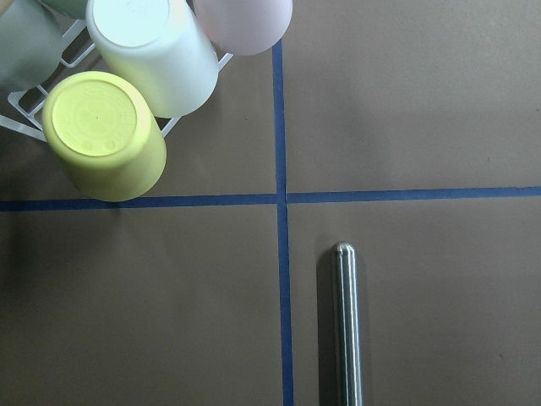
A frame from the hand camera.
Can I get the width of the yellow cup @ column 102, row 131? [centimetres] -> Best guess: 5.6 cm.
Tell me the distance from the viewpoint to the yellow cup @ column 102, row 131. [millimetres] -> The depth is 219 mm.
